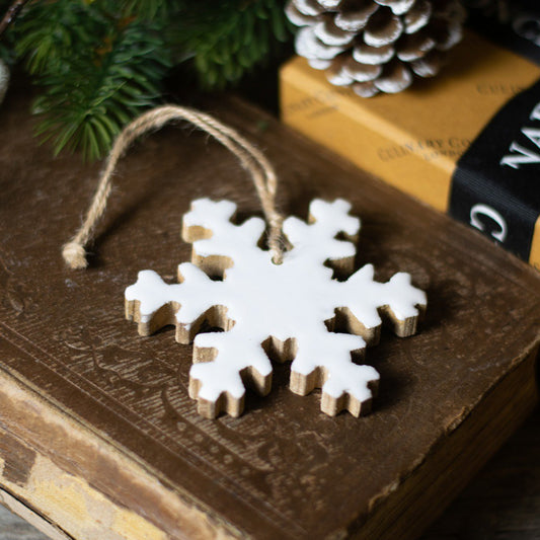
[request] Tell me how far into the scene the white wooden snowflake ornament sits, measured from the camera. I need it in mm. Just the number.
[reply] 405
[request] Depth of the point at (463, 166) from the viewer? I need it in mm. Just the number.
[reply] 447
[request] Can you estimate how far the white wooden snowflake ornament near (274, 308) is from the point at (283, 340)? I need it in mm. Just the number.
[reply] 13
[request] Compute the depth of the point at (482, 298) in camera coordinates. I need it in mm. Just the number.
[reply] 433
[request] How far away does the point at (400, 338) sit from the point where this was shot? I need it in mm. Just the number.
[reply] 416
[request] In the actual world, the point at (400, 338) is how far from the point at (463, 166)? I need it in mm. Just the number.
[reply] 73
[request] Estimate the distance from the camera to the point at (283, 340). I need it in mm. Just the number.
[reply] 397
